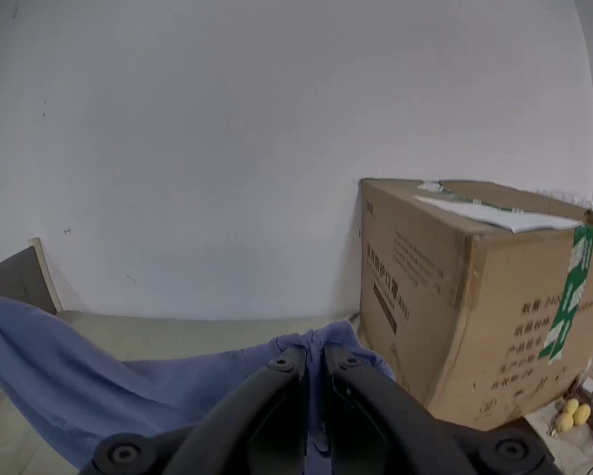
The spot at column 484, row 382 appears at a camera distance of 32.5cm.
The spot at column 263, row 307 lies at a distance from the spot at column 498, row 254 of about 84.9cm.
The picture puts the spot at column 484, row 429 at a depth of 38.1cm.
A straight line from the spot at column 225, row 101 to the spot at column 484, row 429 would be 115.4cm long.
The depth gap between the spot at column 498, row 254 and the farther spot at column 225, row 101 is 50.6cm.
